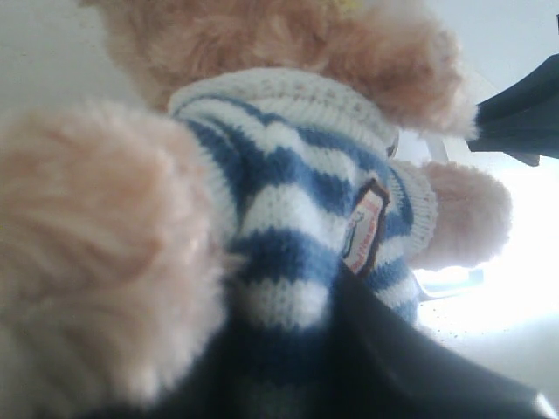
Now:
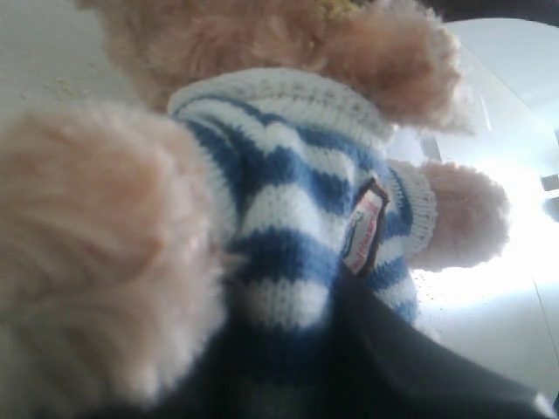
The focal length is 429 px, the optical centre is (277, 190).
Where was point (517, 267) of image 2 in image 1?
[542, 297]
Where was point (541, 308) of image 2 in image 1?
out of view
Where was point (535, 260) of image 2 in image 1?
out of view
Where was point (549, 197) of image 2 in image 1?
out of view
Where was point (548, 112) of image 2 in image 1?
out of view
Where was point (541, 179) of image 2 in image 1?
out of view
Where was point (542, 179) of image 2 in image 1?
out of view
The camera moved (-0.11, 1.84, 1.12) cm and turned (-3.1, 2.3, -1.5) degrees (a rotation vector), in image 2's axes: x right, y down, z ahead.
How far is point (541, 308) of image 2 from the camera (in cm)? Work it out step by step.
Same point in image 1: out of view, so can't triangulate
Depth ≈ 75.4 cm
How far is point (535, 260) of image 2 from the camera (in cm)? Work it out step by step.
Same point in image 1: out of view, so can't triangulate
Depth ≈ 82.8 cm
